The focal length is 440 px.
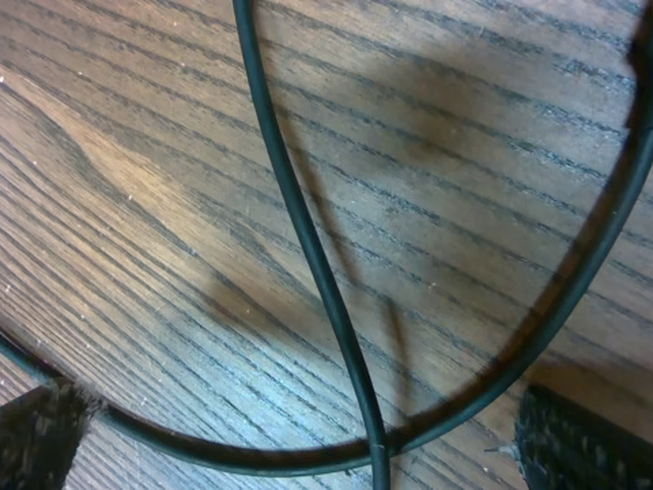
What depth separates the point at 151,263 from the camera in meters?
0.12

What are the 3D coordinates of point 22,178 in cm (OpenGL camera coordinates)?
(-9.2, 2.0, -12.8)

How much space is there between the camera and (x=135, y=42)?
11.1 centimetres

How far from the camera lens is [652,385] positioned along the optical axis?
94mm

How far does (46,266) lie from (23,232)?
0.01 metres

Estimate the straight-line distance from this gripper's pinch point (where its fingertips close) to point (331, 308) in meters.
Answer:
0.02

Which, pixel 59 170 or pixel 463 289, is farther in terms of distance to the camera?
pixel 59 170

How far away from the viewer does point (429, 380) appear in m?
0.11

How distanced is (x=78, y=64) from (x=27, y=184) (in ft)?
0.13

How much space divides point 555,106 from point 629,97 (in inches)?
0.50

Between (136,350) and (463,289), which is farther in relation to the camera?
(136,350)

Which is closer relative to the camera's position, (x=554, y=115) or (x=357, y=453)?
(x=554, y=115)

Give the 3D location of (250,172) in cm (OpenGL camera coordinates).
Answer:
(-1.9, 1.8, -10.9)

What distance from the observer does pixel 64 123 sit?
0.398 ft

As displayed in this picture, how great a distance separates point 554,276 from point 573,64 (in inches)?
1.69

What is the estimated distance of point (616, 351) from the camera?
95 millimetres

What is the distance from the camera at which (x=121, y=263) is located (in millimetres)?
124

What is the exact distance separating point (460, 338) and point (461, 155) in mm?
41

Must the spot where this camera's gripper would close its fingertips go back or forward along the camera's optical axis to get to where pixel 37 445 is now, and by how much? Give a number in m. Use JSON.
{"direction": "back", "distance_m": 0.019}

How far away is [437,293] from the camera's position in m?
0.10

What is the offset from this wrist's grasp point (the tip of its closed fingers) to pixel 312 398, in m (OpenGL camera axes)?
(0.001, -0.006, -0.020)

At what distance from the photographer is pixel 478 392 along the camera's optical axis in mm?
104

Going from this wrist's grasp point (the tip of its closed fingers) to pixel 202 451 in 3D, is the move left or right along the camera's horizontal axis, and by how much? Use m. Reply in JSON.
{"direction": "left", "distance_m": 0.032}

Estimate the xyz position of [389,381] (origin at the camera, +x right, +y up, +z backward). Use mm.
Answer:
(15, -33, -109)

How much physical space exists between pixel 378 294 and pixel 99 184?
0.273 feet
